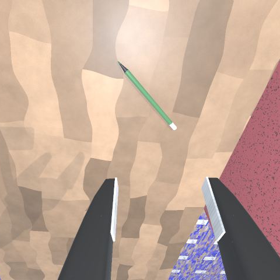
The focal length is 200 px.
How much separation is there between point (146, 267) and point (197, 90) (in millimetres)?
573

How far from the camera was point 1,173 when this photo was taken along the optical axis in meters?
0.367

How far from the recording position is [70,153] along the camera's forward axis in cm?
35.1

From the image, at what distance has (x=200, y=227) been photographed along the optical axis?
158.4cm

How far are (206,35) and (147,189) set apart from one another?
0.979 ft

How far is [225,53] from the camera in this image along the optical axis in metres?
0.276

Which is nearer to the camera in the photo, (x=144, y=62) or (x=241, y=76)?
(x=144, y=62)

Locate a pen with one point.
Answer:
(147, 96)

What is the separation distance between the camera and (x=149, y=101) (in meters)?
0.300

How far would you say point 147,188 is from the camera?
0.416 metres

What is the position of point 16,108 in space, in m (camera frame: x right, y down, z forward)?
(-0.193, -0.050, 0.297)

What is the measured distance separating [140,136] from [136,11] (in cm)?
18.2

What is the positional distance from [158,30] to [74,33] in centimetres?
10.8

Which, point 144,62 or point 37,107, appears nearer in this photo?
point 144,62

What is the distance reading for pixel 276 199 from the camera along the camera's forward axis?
675 mm

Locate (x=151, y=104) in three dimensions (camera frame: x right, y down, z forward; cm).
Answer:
(1.8, -5.5, 30.2)

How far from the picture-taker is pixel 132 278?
0.651 metres
